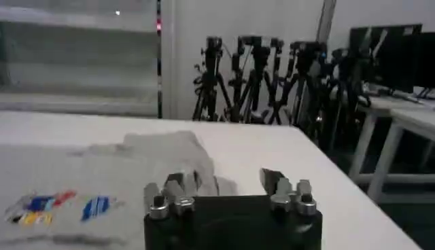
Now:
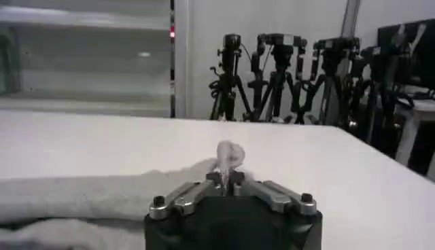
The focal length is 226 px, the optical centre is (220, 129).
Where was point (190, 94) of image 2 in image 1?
[175, 87]
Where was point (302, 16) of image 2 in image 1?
[282, 16]
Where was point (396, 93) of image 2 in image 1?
[358, 92]
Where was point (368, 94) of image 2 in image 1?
[337, 90]
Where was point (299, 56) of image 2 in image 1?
[276, 55]
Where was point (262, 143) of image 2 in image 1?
[233, 143]
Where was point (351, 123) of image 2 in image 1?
[318, 118]
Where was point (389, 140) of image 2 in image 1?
[351, 134]
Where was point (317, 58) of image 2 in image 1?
[293, 57]
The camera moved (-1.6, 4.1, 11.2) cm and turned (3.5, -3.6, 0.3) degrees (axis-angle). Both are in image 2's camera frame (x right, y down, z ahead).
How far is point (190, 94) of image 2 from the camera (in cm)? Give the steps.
Same point in image 1: (175, 87)
Lens distortion: small
With the camera's turn undone = (175, 87) rotated by (-3.5, 3.6, -0.3) degrees = (190, 102)
Disparity in y = 102 - 94 = 8 px, too small to triangulate
Depth by eye ≈ 149.3 cm
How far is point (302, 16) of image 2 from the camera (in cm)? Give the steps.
Same point in image 1: (282, 16)
Lens distortion: small
With the camera's turn undone = (282, 16) rotated by (-3.5, 3.6, -0.3) degrees = (295, 30)
Disparity in y = 30 - 16 = 14 px
Pixels from centre = 30 - 129 = -99 px
Depth = (focal length × move down - pixels from centre × move ahead) / disparity = (226 × 4.1 - (-99) × 11.2) / 14 = (926.6 - (-1108.8)) / 14 = 2035.4 / 14 = 145.4 cm
